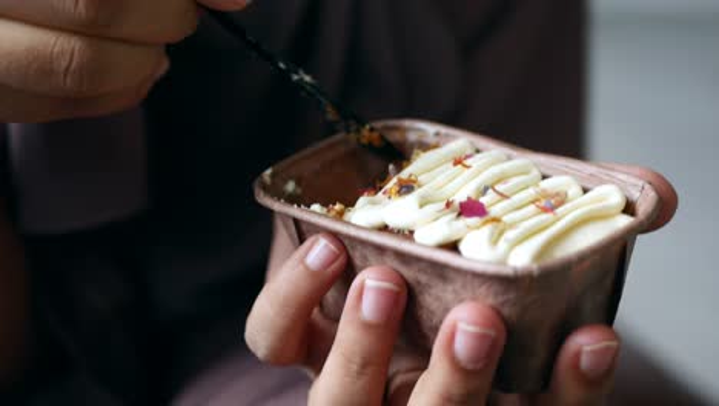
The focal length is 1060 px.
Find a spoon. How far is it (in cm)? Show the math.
Position in the image: (314, 93)
Edge pixels: (206, 9), (403, 159)
Apparent size = sqrt((403 - 206)^2 + (159 - 9)^2) = 248 px
Physical size ≈ 7.2 cm
Depth = focal length * physical size / apparent size = 1060 * 7.2 / 248 = 30.8 cm
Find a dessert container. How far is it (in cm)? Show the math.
Position in the image: (444, 268)
Edge pixels: (257, 179), (616, 302)
Apparent size = sqrt((616 - 257)^2 + (302 - 179)^2) = 379 px
Physical size ≈ 8.9 cm
Depth = focal length * physical size / apparent size = 1060 * 8.9 / 379 = 24.9 cm
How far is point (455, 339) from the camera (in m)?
0.237
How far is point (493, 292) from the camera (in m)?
0.235
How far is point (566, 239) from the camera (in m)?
0.250
